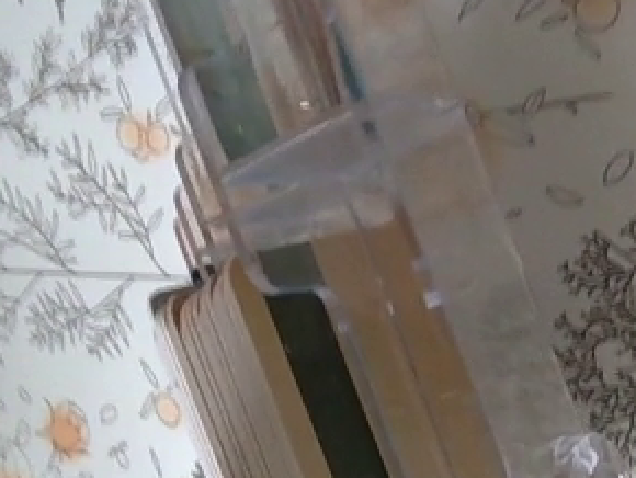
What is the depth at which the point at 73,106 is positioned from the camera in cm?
25.0

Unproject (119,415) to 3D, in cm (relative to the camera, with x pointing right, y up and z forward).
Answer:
(-5.9, -5.3, 25.9)

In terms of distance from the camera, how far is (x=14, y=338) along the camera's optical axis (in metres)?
0.284

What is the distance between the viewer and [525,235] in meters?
0.175

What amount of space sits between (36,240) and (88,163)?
36mm

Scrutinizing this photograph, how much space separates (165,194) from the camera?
23.3 cm

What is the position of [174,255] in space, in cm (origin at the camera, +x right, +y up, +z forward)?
(-3.8, -0.5, 23.5)

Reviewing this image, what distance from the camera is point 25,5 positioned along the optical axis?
254mm

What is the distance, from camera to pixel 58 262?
0.868 feet

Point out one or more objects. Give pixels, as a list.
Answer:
- clear tray (365, 152)

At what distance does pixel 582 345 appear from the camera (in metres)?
0.171

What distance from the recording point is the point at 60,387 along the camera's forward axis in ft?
0.899

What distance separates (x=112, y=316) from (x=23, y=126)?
64 mm
